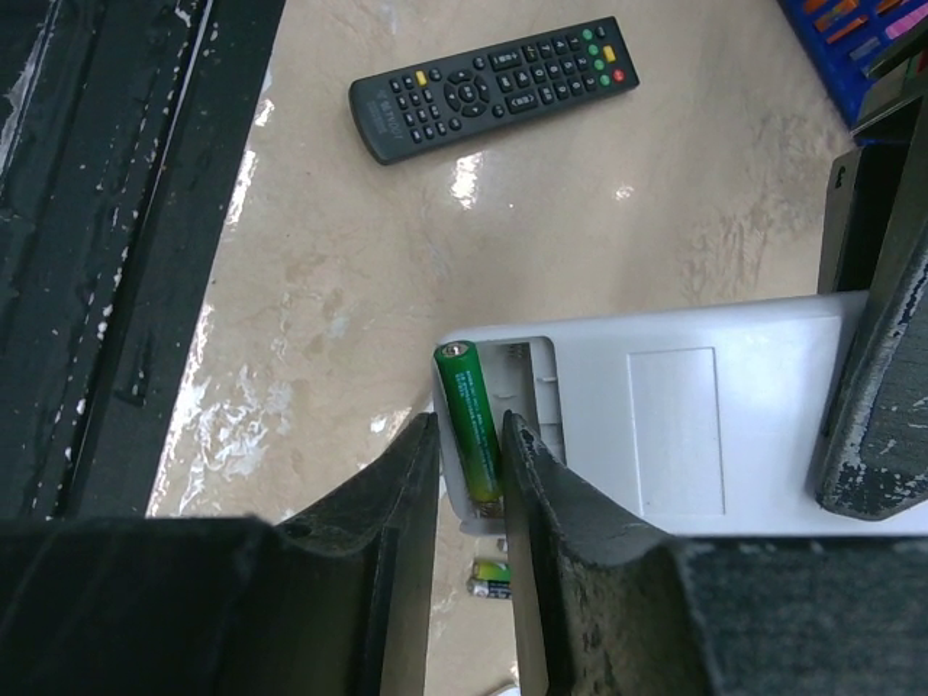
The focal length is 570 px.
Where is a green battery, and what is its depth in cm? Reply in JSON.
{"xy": [456, 358], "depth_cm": 13.1}
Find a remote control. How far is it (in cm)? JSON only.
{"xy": [413, 109], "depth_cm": 31.2}
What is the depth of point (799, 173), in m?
0.411
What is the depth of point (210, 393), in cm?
30.3
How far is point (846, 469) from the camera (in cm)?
10.9
